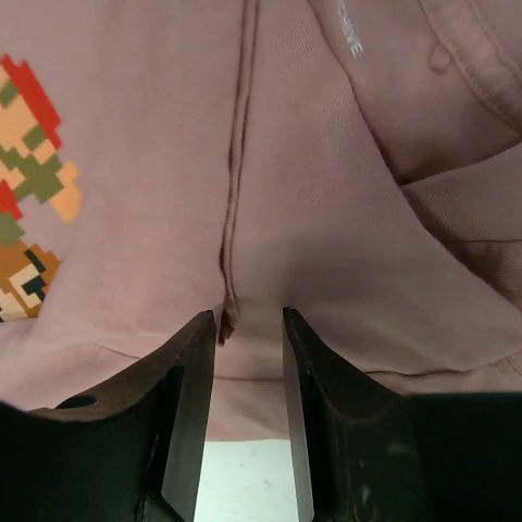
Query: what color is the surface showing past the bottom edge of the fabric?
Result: It's a white or very pale surface.
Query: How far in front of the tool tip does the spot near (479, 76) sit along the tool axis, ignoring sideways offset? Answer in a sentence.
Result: In the pointing direction, the distance still to close between the jaws and the spot near (479, 76) is 2.4 cm.
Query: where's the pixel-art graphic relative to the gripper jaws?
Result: It's on the fabric, above the left jaw at the left side of the view.
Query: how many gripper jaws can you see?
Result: Two black gripper jaws are visible.
